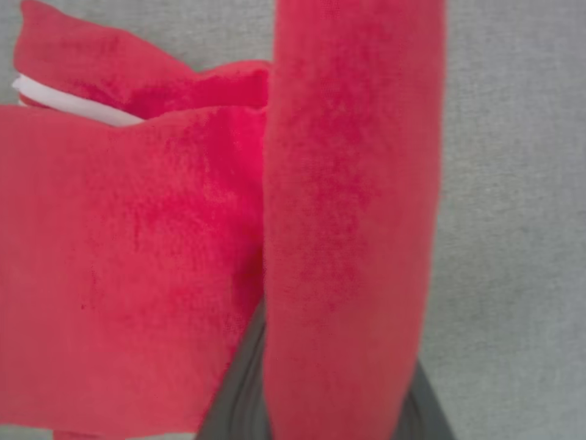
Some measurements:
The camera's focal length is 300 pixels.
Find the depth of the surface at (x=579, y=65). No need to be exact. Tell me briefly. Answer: 12 cm, roughly.
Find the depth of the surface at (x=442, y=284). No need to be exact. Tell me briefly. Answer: 13 cm, roughly.
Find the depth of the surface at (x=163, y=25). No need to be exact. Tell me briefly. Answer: 13 cm, roughly.
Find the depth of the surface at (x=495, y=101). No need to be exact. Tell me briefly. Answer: 12 cm, roughly.
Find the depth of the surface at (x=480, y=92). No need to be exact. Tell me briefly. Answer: 12 cm, roughly.
